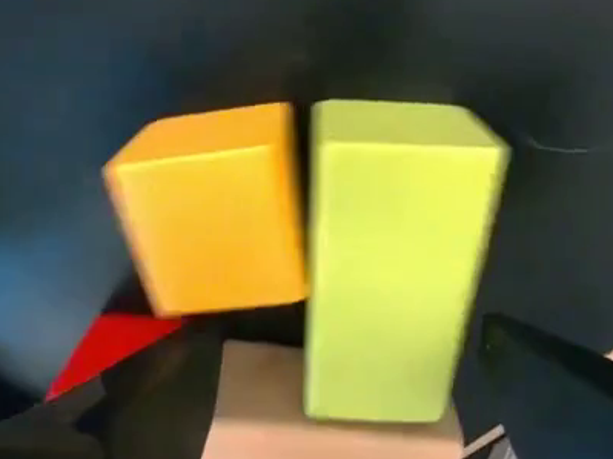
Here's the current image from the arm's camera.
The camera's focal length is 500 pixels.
Please compute the straight-line distance between the point at (335, 257) and the blocks seen at (397, 257). Roughly is fine. Reply in plain English.
I'd say 1 cm.
how far away is the blocks seen at (397, 257) from the camera in this shot
Roughly is fine. Reply in plain English.
The depth is 8 cm.
how far away is the point at (125, 160) from the camera in this shot
Roughly is fine. Reply in plain English.
It's about 8 cm away.
The point at (543, 77) is how far from the camera? Roughly is fine. Reply in plain English.
About 10 cm from the camera.
